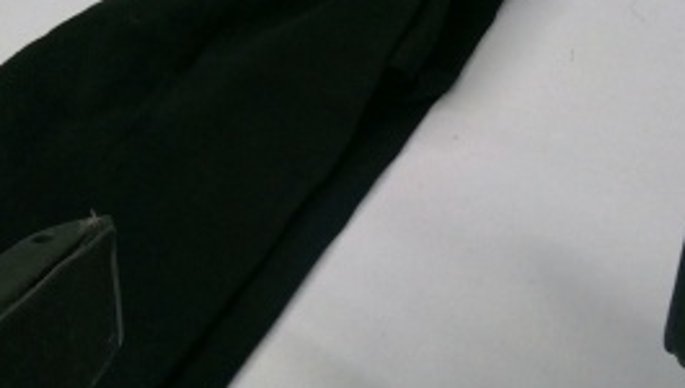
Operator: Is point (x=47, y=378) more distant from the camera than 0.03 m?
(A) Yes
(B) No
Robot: A
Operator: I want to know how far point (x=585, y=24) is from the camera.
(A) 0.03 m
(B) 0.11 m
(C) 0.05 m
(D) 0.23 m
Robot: D
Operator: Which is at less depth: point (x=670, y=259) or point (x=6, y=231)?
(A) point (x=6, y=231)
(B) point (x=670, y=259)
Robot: B
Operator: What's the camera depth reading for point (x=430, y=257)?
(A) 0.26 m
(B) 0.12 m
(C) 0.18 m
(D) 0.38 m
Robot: C
